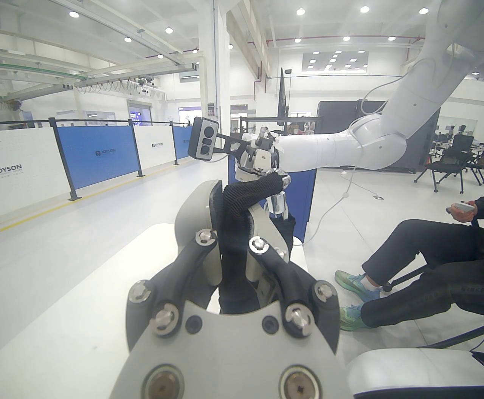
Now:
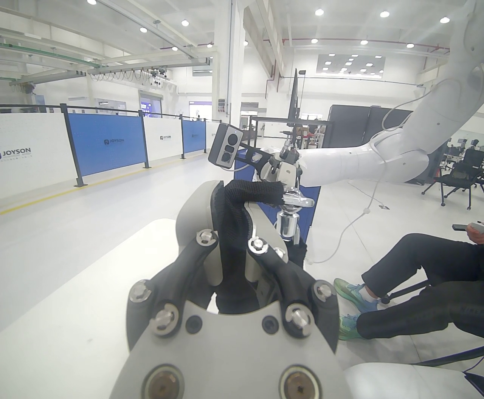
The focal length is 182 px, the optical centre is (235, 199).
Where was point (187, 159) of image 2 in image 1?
[181, 165]
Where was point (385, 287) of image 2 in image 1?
[385, 275]
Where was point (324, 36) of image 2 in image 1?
[307, 34]
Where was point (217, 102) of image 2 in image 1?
[206, 107]
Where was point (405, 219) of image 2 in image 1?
[400, 208]
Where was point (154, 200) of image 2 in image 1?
[150, 207]
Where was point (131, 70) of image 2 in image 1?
[118, 80]
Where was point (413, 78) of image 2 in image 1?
[397, 70]
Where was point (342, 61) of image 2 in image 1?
[326, 58]
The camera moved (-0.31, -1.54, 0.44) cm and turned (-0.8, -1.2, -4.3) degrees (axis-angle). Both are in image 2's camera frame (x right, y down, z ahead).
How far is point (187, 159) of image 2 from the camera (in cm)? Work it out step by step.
Match in image 1: (181, 165)
Lens distortion: small
Corrected for the turn = (181, 165) rotated by (0.8, 1.2, 4.3) degrees = (188, 159)
Shift in x = 188 - 187 = 1 px, too small to triangulate
Depth by eye ≈ 482.0 cm
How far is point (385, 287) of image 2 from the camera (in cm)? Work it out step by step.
Match in image 1: (385, 275)
Lens distortion: too large to triangulate
Depth by eye ≈ 90.9 cm
